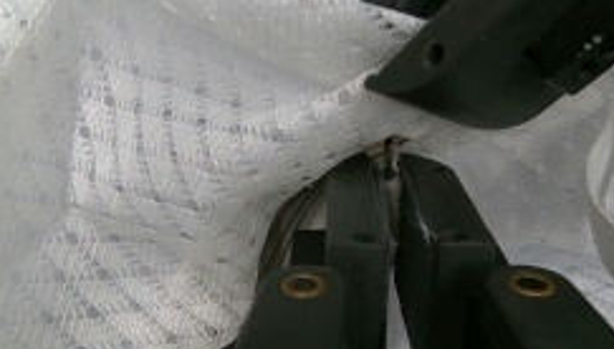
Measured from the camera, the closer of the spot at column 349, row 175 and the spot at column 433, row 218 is the spot at column 433, row 218.
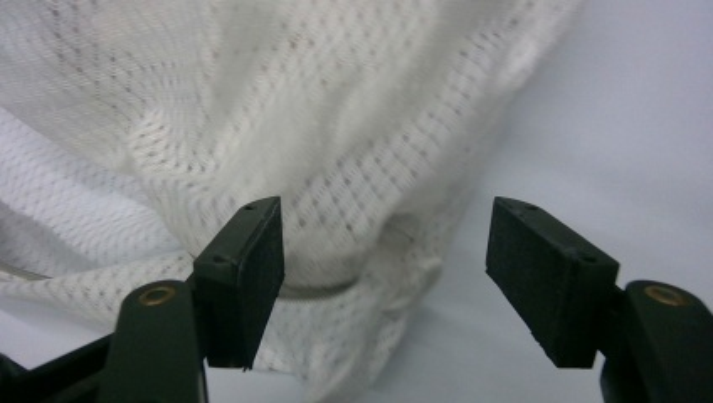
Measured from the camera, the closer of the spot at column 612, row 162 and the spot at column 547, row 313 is the spot at column 547, row 313.
